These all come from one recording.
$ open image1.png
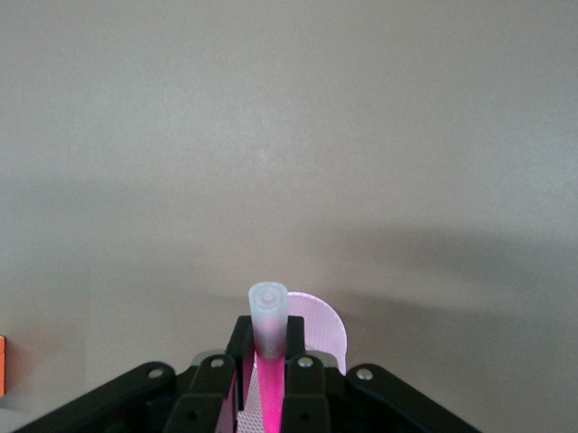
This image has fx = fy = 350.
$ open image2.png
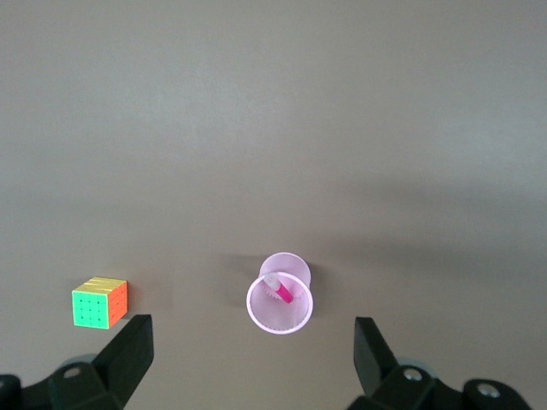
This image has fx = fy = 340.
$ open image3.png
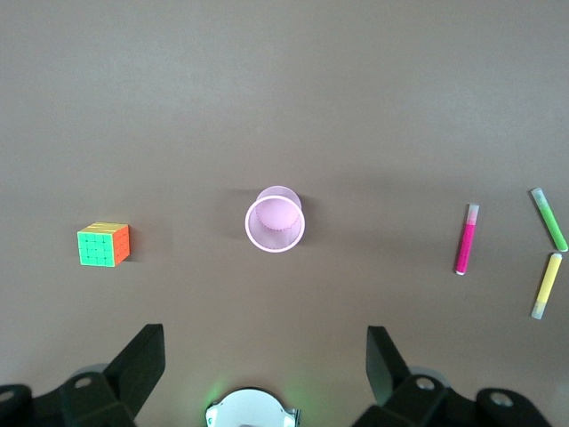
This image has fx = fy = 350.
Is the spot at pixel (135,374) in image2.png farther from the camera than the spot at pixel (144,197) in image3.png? no
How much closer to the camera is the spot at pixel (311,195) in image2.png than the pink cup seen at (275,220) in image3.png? 84 mm
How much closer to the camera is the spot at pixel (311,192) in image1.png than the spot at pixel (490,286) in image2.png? 250 mm
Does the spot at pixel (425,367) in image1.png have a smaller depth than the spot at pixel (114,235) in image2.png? yes
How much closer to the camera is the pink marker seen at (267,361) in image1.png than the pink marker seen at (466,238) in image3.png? 468 mm
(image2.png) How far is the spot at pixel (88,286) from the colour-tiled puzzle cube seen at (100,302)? approx. 44 mm
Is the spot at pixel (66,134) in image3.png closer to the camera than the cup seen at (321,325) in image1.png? no
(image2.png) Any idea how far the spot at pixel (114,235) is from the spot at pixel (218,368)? approx. 294 mm
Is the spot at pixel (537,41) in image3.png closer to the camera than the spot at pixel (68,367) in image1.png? no
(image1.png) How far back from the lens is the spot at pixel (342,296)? approx. 277 mm
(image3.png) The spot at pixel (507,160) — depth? approx. 585 mm
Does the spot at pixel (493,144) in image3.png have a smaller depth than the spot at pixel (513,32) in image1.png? no
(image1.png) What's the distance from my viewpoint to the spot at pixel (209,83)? approx. 276 mm
